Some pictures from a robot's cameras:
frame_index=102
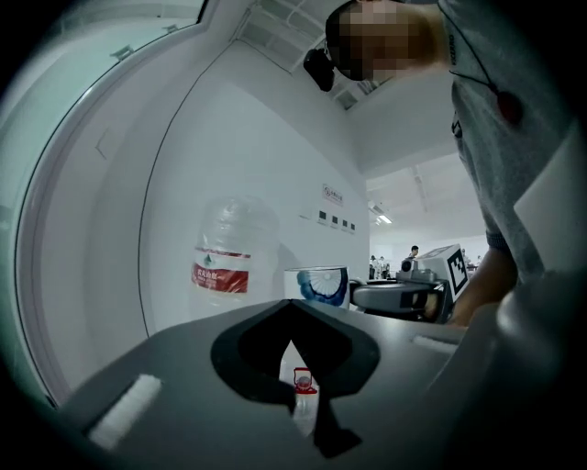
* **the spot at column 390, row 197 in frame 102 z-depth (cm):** 364
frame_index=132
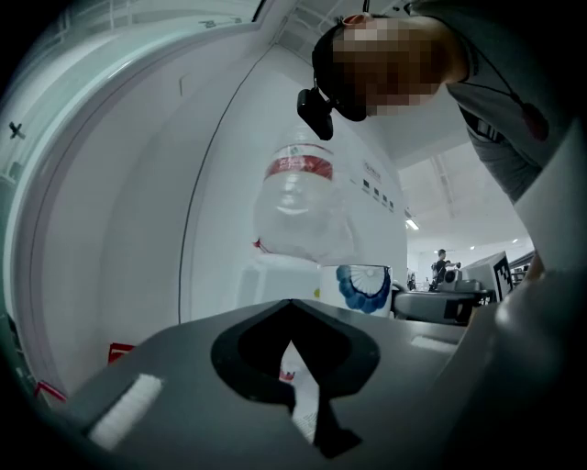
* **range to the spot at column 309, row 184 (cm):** 31
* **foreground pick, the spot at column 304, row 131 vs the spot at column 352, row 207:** spot at column 304, row 131
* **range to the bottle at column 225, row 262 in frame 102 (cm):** 33
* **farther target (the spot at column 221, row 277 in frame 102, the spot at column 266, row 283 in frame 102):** spot at column 266, row 283 in frame 102
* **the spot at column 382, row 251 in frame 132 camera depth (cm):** 93
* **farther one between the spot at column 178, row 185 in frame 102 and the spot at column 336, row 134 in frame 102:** spot at column 336, row 134 in frame 102
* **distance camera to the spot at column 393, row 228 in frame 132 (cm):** 109
